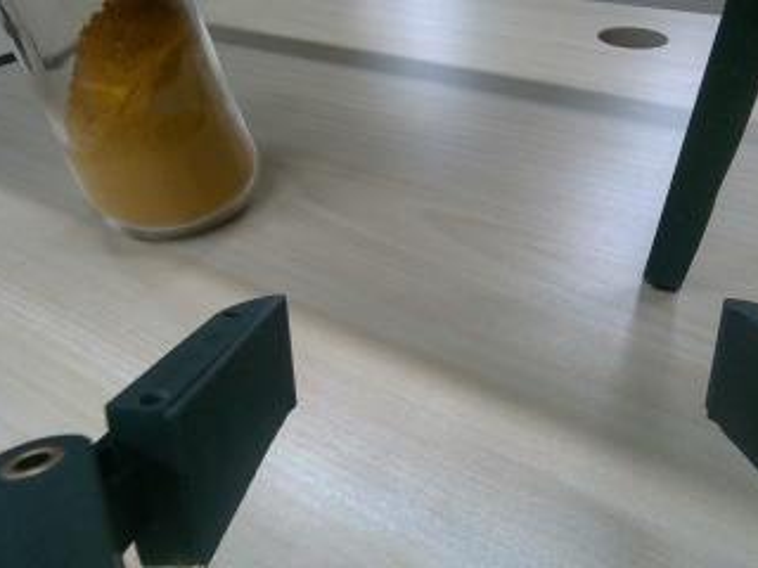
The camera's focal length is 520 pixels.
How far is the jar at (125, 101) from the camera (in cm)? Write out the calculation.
True size ≈ 6.4 cm
Edges: (55, 136), (217, 57)
Size in the image = √((217 - 55)² + (136 - 57)²) = 180 px
Depth = focal length · true size / size in the image = 520 · 6.4 / 180 = 18.5 cm
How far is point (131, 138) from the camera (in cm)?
18.3
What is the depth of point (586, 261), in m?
0.19
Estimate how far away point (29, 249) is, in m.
0.21
